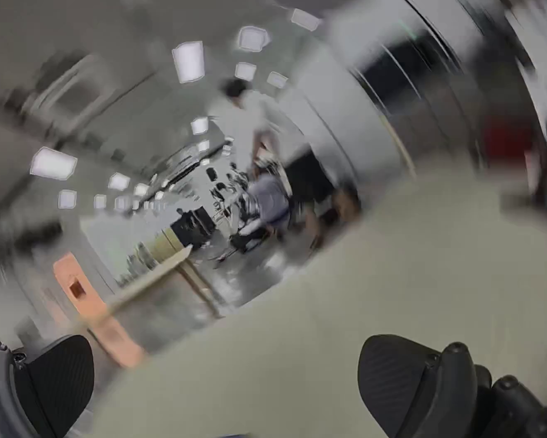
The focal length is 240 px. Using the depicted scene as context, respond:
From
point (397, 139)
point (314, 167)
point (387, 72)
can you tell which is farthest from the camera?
point (387, 72)

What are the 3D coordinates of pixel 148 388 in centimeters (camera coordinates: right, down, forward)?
(-47.0, 69.5, 69.6)

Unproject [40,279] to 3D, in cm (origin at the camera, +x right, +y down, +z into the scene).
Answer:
(-692.7, 189.3, 451.1)

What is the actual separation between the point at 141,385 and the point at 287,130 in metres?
2.570

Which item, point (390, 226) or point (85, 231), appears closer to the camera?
point (390, 226)

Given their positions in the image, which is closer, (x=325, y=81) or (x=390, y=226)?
(x=390, y=226)

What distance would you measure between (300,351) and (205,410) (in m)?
0.325

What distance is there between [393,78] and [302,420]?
4.607m

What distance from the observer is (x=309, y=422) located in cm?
36.9

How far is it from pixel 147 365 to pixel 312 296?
85.5 cm

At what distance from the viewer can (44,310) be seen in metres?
4.193

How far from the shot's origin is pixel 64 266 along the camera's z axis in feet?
16.634

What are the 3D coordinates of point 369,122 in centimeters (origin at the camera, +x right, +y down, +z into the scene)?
(123.7, -118.4, 268.0)

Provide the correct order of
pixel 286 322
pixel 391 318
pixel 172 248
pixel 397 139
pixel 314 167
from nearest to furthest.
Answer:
pixel 391 318
pixel 286 322
pixel 397 139
pixel 314 167
pixel 172 248

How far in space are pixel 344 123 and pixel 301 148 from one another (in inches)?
40.17

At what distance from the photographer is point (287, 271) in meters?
2.419

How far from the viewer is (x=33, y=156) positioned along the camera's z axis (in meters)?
2.368

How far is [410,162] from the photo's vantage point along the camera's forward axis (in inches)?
49.04

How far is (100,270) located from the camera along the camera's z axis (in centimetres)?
538.5

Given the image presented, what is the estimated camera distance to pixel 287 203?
3272 millimetres

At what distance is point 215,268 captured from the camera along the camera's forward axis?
4.165 m

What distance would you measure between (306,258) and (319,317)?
5.666 feet

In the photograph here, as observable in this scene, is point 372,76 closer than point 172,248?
Yes
